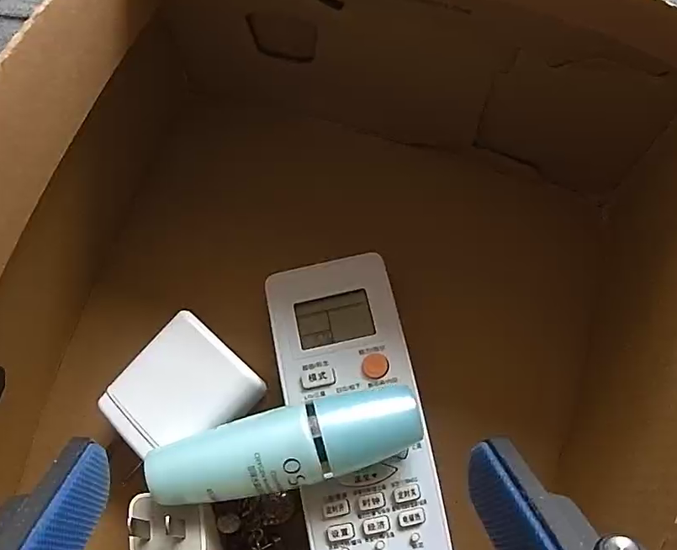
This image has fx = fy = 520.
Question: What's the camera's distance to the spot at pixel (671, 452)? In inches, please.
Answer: 4.4 in

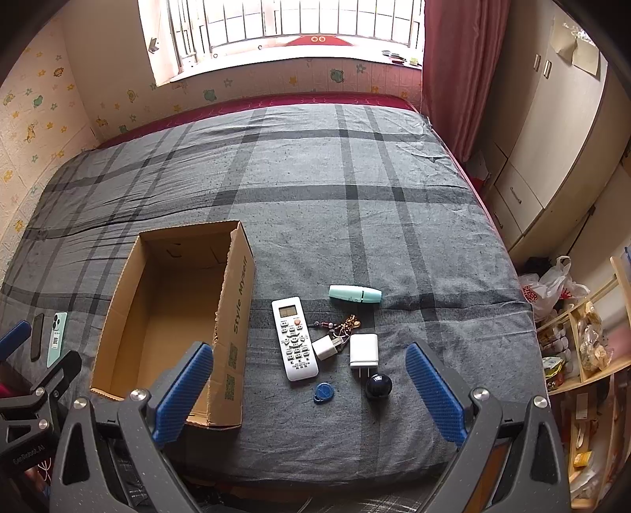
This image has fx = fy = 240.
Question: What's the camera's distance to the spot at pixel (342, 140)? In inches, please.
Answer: 26.5 in

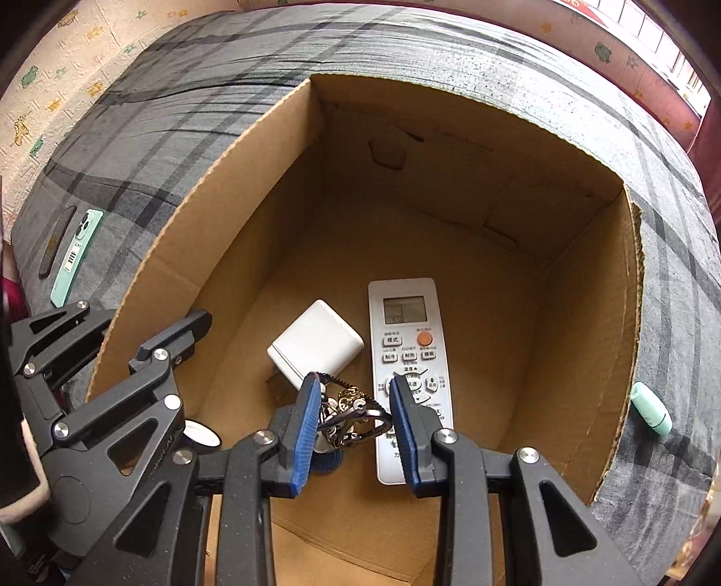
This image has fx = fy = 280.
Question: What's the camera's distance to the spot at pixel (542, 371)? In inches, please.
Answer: 5.9 in

